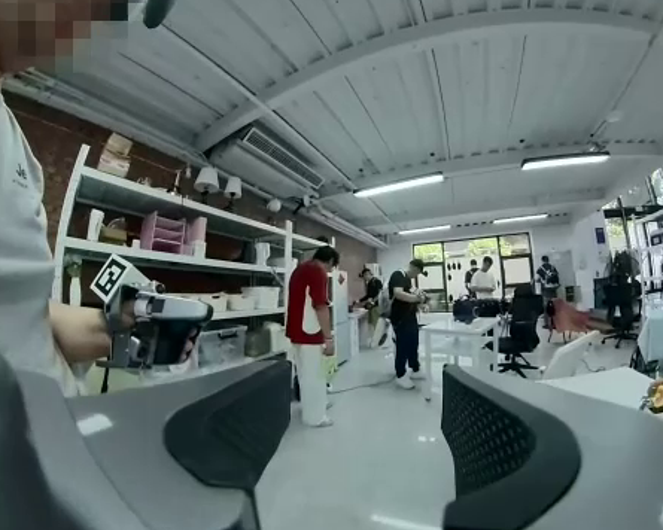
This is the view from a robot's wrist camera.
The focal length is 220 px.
Operator: distance camera the red shirt seen at <312, 325>
Robot: About 5.5 feet
Operator: Could you estimate how far the spot at pixel <473, 302> is from the camera?
Robot: About 7.1 feet
Operator: Tell me the distance between the camera and the spot at pixel <353, 215>.
Robot: About 16.9 feet
Operator: How far into the scene is the spot at pixel <559, 137>, counting from the camera?
Robot: About 5.5 feet
